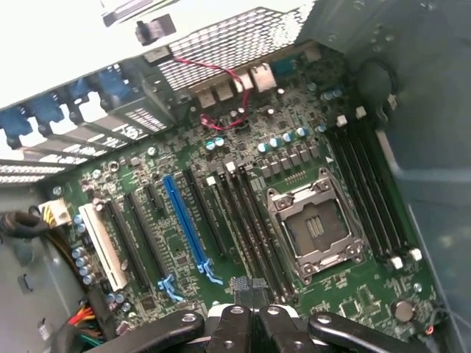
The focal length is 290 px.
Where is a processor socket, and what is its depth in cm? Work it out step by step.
Pixel: (318, 239)
Edge pixels: (298, 188), (331, 265)
Size in the image = √((331 - 298)² + (265 - 188)²) = 84 px
True size ≈ 8.3 cm
Distance from the camera = focal length × true size / size in the image = 290 × 8.3 / 84 = 28.7 cm
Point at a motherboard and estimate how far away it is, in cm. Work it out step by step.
Pixel: (188, 217)
Edge pixels: (106, 299), (391, 179)
Size in the image = √((391 - 106)² + (299 - 179)²) = 309 px
True size ≈ 30.6 cm
Distance from the camera = focal length × true size / size in the image = 290 × 30.6 / 309 = 28.7 cm
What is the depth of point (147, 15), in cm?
13.5
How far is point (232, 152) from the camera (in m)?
0.29
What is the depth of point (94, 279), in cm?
28.1
